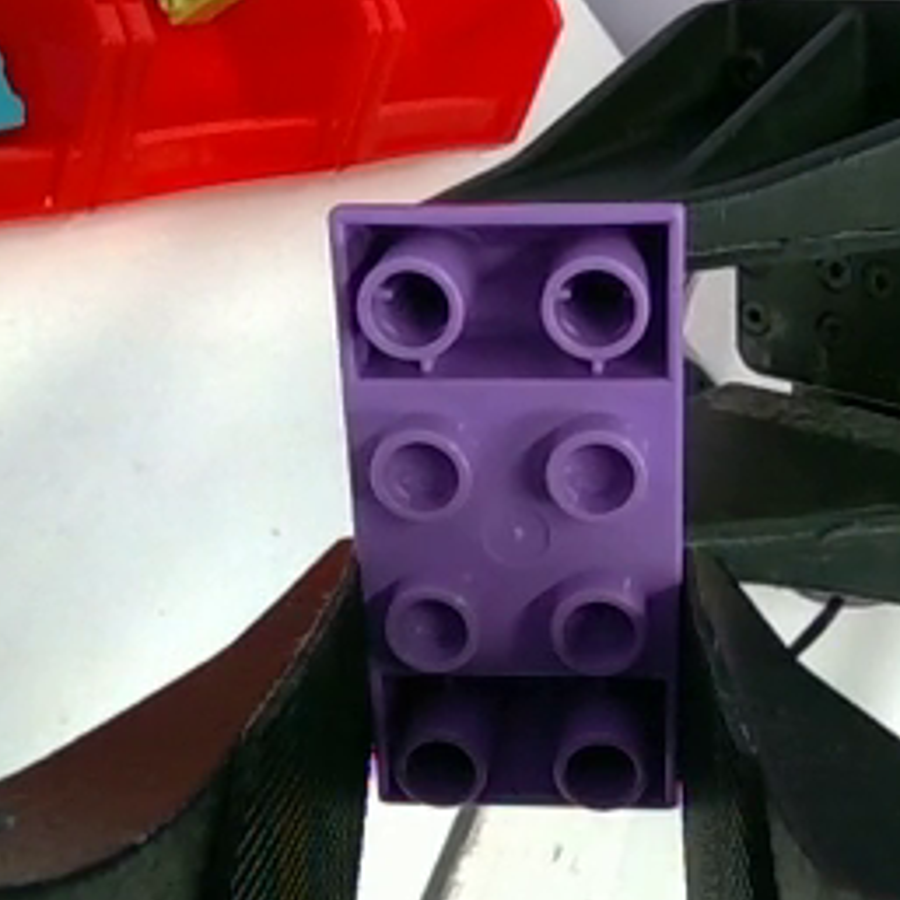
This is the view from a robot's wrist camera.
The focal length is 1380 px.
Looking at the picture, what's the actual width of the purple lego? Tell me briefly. My estimate is 0.031 m.
